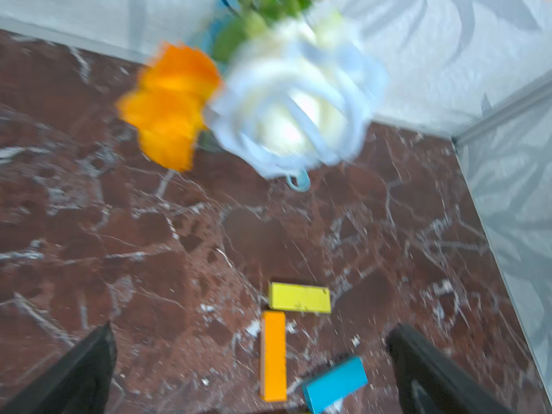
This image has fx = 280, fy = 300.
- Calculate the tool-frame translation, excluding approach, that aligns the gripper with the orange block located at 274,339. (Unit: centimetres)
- You'd move 2.7 centimetres right and 22.7 centimetres down.
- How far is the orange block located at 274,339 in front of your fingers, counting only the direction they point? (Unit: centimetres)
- Around 16.0 centimetres to go.
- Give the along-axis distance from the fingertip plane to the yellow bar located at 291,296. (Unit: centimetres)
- 20.4 centimetres.
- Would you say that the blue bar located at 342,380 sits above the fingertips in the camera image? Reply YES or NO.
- NO.
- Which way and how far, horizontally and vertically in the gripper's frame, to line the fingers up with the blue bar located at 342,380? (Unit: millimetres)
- It's 116 millimetres right and 281 millimetres down in the gripper's frame.
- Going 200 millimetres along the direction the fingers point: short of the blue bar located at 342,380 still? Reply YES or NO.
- NO
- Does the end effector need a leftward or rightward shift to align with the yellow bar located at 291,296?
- Right.
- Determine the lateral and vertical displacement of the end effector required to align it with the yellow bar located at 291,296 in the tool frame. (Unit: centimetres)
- It's 5.2 centimetres right and 20.6 centimetres down.
